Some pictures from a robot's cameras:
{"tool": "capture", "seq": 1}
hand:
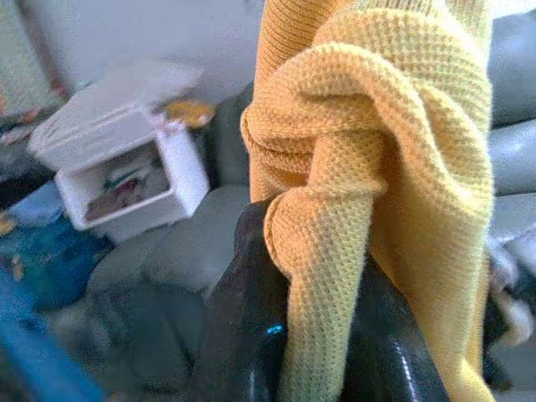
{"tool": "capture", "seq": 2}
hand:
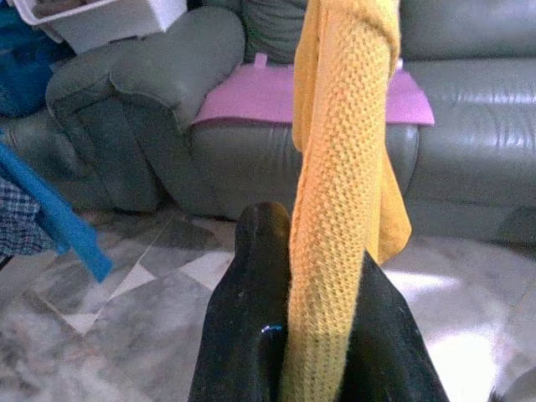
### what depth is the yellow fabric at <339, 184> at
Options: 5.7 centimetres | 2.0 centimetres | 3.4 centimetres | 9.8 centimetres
5.7 centimetres

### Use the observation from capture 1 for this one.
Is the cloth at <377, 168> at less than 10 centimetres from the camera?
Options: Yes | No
Yes

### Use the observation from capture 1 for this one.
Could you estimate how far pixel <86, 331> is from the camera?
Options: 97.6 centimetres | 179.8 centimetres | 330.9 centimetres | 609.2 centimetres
97.6 centimetres

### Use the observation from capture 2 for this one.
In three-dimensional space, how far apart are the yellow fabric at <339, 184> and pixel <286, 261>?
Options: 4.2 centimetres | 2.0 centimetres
2.0 centimetres

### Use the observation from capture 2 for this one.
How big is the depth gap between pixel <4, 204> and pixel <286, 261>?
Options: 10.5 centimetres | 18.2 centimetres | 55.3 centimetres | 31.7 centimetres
55.3 centimetres

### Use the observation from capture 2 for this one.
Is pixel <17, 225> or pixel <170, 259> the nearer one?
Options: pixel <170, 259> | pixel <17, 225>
pixel <17, 225>

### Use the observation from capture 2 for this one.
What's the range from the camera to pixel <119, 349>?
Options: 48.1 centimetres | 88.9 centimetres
88.9 centimetres

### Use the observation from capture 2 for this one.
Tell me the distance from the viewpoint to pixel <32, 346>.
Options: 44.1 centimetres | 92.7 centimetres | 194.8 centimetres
92.7 centimetres

